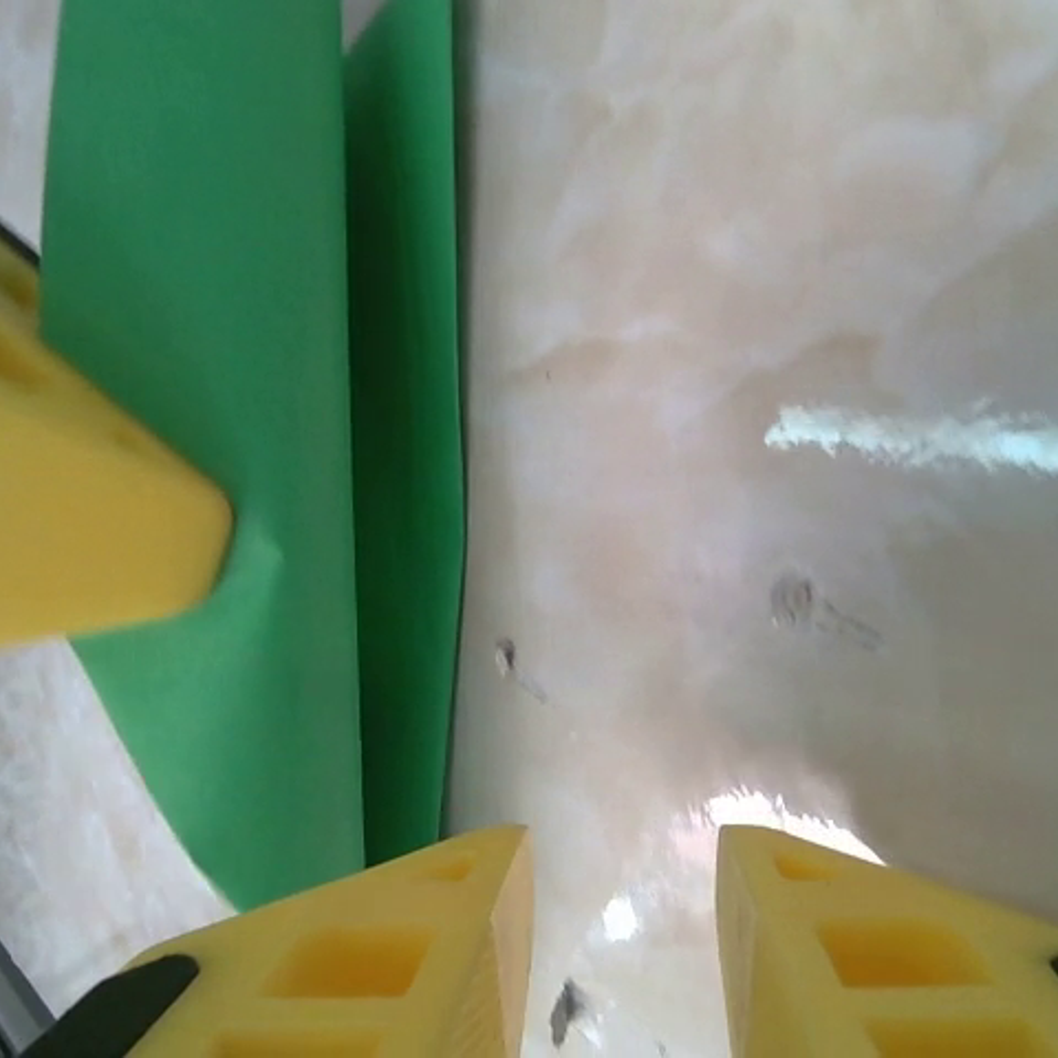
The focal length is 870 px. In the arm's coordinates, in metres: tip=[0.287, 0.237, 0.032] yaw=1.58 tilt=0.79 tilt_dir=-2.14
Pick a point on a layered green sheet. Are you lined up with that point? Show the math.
Layered green sheet: pixel (197, 210)
Going straight down, the gripper lands at: (739, 808)
Offset right in the picture ≈ -0.046 m
Offset up in the picture ≈ 0.074 m
Picture right, in the arm's axes = (cos(yaw), sin(yaw)) = (cos(1.58), sin(1.58)) = (-0.009, 1.000)
Picture up, in the arm's axes = (-sin(yaw), cos(yaw)) = (-1.000, -0.009)
Move = offset right × picture right + offset up × picture up = -0.046 × (-0.009, 1.000) + 0.074 × (-1.000, -0.009) = (-0.074, -0.047) m
New position = tip + move = (0.287, 0.237) + (-0.074, -0.047) = (0.213, 0.190) m
Distance to move = √((-0.074)² + (-0.047)²) = 0.088 m
Lined up (within 0.02 m)? 0.088 ≥ 0.02, so no
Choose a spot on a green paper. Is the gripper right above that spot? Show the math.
Green paper: pixel (408, 452)
Going straight down, the gripper lands at: (739, 808)
Offset right in the picture ≈ -0.061 m
Offset up in the picture ≈ 0.048 m
Picture right, in the arm's axes = (cos(yaw), sin(yaw)) = (cos(1.58), sin(1.58)) = (-0.009, 1.000)
Picture up, in the arm's axes = (-sin(yaw), cos(yaw)) = (-1.000, -0.009)
Move = offset right × picture right + offset up × picture up = -0.061 × (-0.009, 1.000) + 0.048 × (-1.000, -0.009) = (-0.047, -0.061) m
New position = tip + move = (0.287, 0.237) + (-0.047, -0.061) = (0.240, 0.176) m
Distance to move = √((-0.047)² + (-0.061)²) = 0.077 m
Lined up (within 0.02 m)? 0.077 ≥ 0.02, so no
